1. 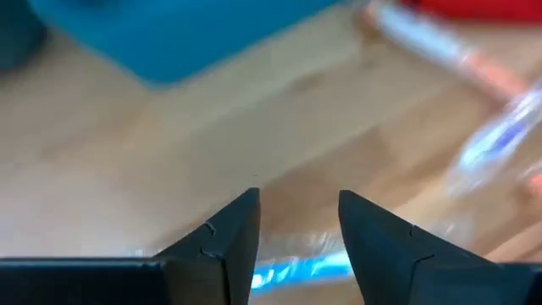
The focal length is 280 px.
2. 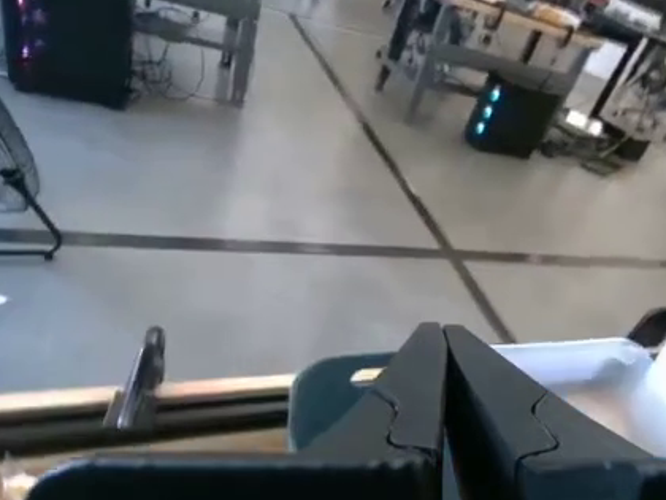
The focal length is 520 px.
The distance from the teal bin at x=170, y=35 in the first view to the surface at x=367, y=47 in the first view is 110 mm.
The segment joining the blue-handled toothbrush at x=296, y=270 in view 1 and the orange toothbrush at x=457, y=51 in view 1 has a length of 158 mm.
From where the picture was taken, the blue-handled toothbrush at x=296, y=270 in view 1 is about 136 mm away.
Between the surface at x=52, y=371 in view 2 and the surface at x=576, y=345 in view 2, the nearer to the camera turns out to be the surface at x=576, y=345 in view 2.
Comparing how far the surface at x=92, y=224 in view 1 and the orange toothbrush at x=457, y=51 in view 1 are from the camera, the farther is the orange toothbrush at x=457, y=51 in view 1.
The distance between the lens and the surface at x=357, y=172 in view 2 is 2724 mm.
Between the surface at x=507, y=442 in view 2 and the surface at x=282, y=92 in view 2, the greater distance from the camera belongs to the surface at x=282, y=92 in view 2.
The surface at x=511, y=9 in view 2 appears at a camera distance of 2858 mm.
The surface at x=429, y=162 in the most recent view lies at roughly 3065 mm from the camera.
